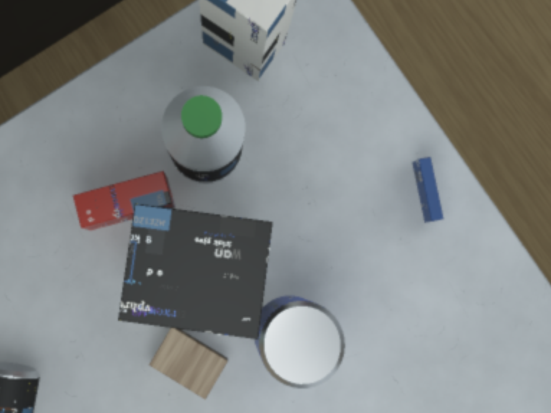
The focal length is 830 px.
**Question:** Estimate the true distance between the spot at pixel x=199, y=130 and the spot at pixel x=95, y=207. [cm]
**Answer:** 15.4 cm

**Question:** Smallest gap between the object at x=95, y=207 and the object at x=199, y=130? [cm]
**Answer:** 1.2 cm

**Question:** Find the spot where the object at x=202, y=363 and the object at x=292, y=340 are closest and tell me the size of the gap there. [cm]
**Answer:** 2.7 cm

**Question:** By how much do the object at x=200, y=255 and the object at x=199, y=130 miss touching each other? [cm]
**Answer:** 4.2 cm

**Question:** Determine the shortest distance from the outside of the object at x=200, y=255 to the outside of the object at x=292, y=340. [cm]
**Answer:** 0.9 cm

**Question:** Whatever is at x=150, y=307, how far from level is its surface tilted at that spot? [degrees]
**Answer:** 0°

